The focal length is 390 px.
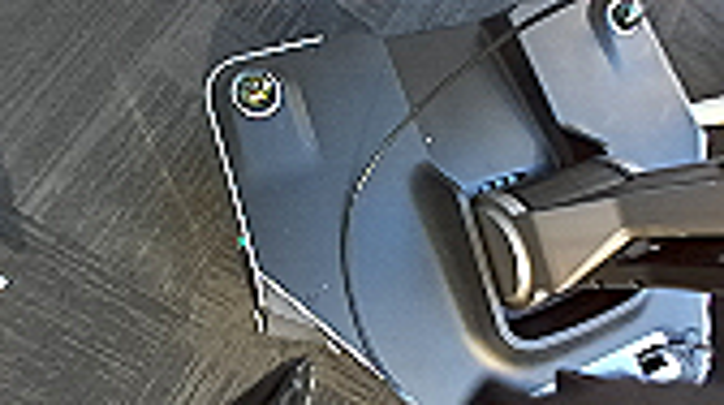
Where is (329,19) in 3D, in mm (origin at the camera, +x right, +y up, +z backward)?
(-51, 363, -721)

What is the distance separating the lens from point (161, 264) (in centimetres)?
64.7

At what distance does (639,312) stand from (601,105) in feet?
0.841

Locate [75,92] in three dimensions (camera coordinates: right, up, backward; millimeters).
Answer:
(-463, 199, -631)

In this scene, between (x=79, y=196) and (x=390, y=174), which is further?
(x=79, y=196)

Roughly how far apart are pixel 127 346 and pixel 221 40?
545 millimetres

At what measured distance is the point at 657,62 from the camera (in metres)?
0.506

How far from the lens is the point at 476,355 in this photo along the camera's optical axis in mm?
426

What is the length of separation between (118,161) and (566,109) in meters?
0.677

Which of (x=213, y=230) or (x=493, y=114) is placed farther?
(x=213, y=230)

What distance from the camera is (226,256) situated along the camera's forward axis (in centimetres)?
66.8

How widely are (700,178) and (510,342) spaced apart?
0.236 meters

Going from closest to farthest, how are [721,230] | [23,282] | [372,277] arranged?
[721,230]
[372,277]
[23,282]

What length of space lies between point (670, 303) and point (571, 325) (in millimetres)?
130

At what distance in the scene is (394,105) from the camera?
1.520ft

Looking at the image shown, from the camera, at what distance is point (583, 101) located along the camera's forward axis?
1.584ft

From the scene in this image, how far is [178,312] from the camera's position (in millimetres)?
651

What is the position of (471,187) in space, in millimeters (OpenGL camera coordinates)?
(143, 32, -482)

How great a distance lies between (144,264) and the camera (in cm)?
64.1

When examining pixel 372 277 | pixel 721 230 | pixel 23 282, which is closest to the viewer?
pixel 721 230

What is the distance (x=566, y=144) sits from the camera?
1.608 feet

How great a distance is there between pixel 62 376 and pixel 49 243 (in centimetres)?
21.5

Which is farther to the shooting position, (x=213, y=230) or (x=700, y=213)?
(x=213, y=230)
